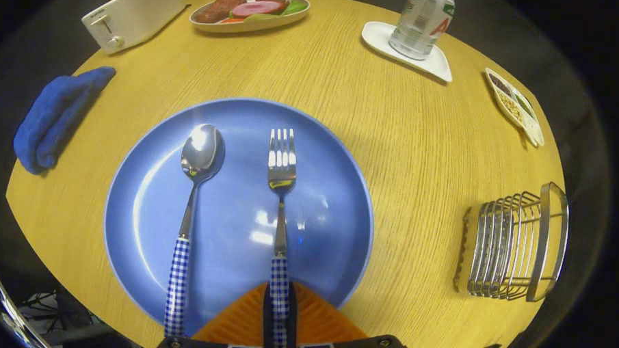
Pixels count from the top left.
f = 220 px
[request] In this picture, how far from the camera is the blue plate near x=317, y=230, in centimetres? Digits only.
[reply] 15.3
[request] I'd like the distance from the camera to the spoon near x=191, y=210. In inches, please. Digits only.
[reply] 5.7
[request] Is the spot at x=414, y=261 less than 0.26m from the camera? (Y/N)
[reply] Y
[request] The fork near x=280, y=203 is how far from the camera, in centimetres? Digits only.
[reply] 15.6
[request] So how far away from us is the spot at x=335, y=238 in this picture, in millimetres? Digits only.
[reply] 151
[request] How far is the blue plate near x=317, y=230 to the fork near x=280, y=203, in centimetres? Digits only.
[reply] 3.4
